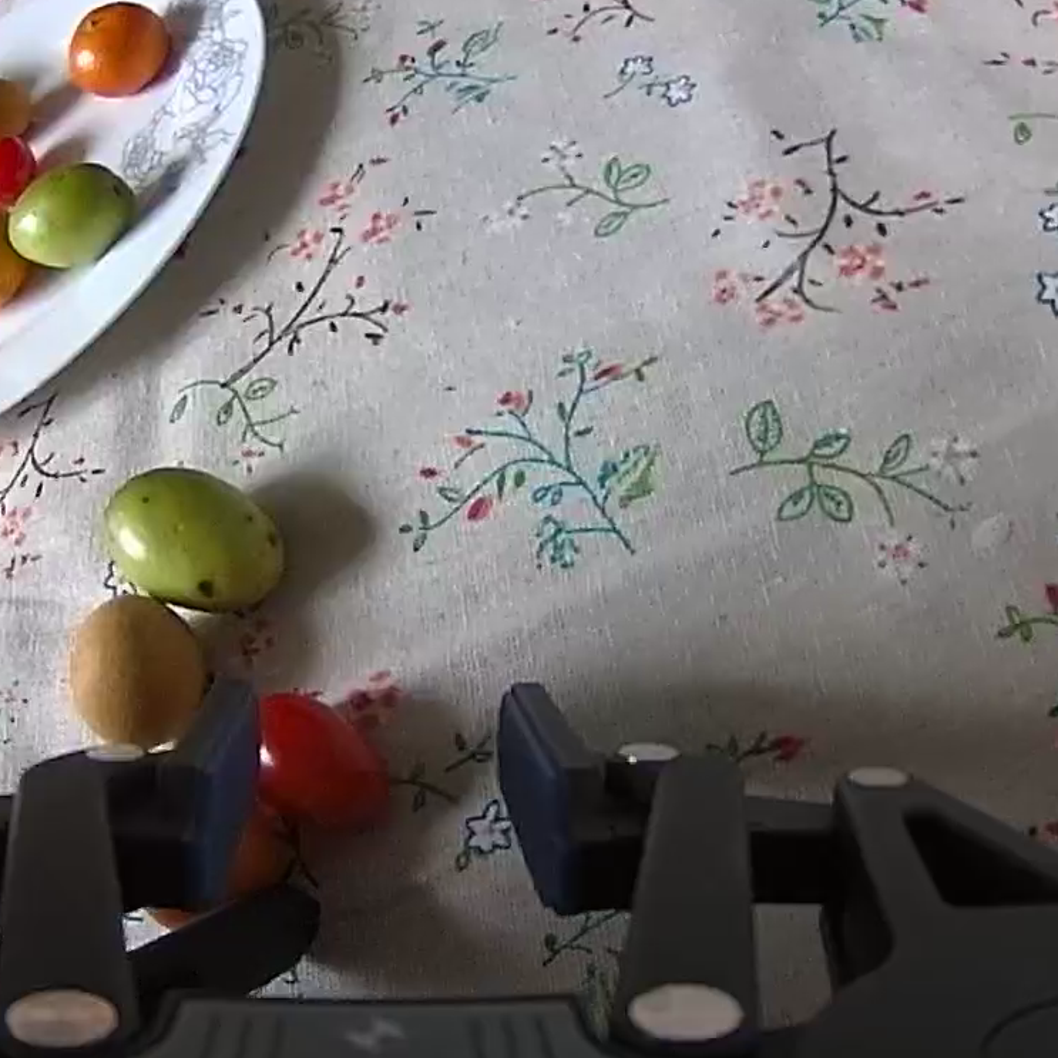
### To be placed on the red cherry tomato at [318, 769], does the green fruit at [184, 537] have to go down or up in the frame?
down

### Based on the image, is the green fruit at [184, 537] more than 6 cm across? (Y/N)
N

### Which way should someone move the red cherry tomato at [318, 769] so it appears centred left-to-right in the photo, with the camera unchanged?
right

